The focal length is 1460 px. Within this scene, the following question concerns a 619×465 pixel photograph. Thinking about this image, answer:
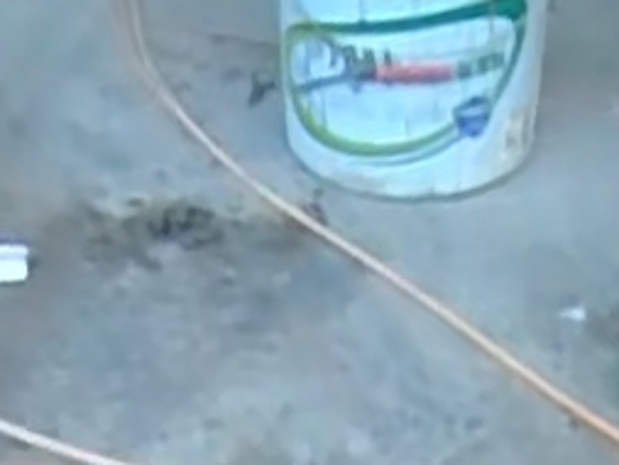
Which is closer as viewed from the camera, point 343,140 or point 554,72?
point 343,140

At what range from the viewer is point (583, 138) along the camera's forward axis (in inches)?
58.20

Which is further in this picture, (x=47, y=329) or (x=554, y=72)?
(x=554, y=72)

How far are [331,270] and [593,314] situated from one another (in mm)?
241

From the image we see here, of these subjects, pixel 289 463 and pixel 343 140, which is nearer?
pixel 289 463

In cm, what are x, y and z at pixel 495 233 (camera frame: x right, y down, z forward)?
(17.7, 0.1, 138.2)

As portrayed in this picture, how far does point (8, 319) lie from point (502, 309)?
0.444m

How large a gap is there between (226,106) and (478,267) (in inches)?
14.99

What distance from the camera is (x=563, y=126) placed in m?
1.504

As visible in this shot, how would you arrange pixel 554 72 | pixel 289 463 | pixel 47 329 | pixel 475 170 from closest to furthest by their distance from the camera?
pixel 289 463
pixel 47 329
pixel 475 170
pixel 554 72

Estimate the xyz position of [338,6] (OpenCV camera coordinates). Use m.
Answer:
(0.027, -0.208, 1.336)

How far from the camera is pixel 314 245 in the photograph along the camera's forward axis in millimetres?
1375

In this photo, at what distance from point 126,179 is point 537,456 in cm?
53.1

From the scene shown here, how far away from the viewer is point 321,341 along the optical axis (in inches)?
49.37

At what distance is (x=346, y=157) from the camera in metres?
1.412

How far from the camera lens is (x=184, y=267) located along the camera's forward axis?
4.502 feet

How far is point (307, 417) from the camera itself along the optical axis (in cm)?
118.4

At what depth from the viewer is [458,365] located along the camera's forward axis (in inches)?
48.33

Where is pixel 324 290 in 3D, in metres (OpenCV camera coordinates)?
(0.013, 0.052, 1.318)

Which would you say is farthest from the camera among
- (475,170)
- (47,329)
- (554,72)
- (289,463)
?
(554,72)

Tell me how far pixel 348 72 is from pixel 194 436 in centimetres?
37.3

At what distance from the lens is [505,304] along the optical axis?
1307 millimetres

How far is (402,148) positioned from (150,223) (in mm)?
256
